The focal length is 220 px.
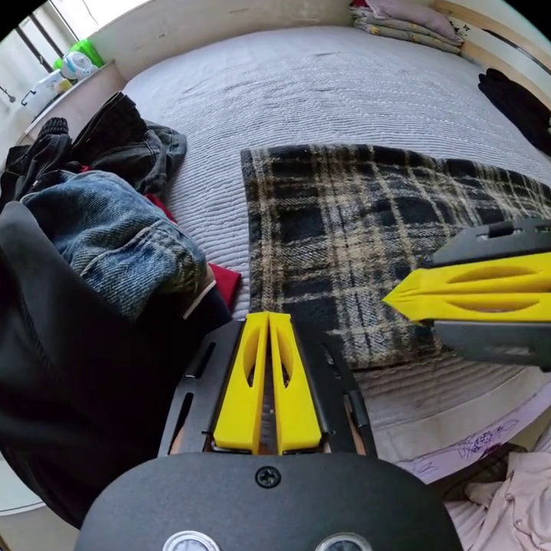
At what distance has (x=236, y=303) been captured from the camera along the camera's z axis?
0.237m

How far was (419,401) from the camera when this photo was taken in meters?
0.171

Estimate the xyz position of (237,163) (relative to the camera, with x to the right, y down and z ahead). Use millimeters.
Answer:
(-63, -190, 340)

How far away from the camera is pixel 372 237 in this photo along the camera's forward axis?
0.220m

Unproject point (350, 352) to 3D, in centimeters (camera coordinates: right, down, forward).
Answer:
(6.9, 6.9, 18.0)

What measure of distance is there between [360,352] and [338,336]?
0.086 ft

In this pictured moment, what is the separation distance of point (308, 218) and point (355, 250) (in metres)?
0.063

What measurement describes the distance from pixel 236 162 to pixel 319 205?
0.189 metres

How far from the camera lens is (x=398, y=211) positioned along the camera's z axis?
0.744ft

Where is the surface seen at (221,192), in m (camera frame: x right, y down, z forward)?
(-0.081, -0.128, 0.316)

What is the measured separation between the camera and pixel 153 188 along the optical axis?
0.906ft

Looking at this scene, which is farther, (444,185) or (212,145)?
(212,145)

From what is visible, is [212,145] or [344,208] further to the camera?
[212,145]

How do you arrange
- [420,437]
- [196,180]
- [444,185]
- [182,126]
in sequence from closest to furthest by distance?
1. [420,437]
2. [444,185]
3. [196,180]
4. [182,126]

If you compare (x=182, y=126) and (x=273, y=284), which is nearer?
(x=273, y=284)

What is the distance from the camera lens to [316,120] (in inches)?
14.53

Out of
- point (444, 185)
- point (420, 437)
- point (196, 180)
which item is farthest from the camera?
point (196, 180)

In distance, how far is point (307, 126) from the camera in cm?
36.3

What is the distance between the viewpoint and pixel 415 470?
0.477ft

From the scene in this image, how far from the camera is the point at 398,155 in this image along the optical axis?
252mm

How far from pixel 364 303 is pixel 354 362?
0.191 ft

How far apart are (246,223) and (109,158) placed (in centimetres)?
27.9
